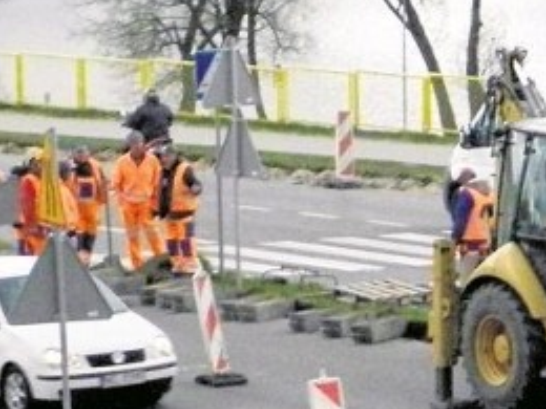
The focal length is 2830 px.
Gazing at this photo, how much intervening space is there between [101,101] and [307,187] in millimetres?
17106

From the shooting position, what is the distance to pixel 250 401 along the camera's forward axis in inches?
963

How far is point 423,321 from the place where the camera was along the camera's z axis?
2736 centimetres

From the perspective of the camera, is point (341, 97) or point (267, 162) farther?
point (341, 97)

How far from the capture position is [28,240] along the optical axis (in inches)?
1238

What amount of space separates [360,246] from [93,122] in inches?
665

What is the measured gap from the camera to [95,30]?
65422 mm

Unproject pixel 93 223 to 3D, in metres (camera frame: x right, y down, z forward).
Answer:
(-2.04, 0.22, 32.32)

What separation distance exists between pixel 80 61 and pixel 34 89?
311 inches

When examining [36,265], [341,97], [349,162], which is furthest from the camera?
[341,97]

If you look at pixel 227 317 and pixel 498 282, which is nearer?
pixel 498 282

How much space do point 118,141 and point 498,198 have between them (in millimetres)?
24043

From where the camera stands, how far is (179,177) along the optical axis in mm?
30905

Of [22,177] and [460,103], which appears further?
[460,103]

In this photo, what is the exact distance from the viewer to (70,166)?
32.4 metres

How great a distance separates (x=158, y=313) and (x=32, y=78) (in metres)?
34.6

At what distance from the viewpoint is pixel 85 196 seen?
3233 cm

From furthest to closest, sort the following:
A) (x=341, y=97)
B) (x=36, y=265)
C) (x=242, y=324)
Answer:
1. (x=341, y=97)
2. (x=242, y=324)
3. (x=36, y=265)

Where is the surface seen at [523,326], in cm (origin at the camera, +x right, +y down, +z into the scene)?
(200, 97, 2253)

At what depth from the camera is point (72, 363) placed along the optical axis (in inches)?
933

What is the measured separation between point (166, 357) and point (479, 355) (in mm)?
2760

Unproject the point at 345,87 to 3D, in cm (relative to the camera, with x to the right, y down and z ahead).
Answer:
(136, -221, 5324)

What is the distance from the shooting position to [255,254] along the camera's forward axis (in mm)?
34595
